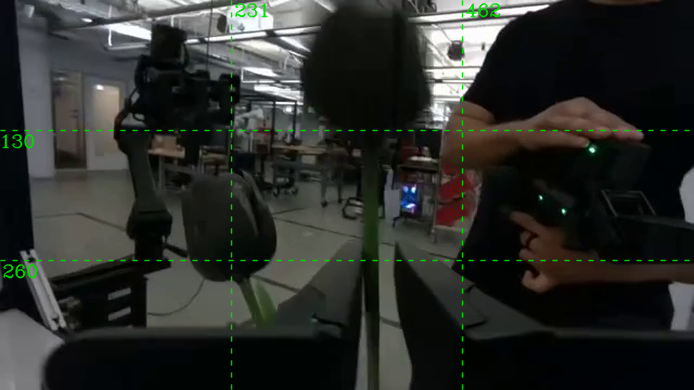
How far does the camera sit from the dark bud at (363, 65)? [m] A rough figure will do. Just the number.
0.09

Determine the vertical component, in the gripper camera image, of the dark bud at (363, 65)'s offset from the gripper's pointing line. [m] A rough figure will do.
up 0.06

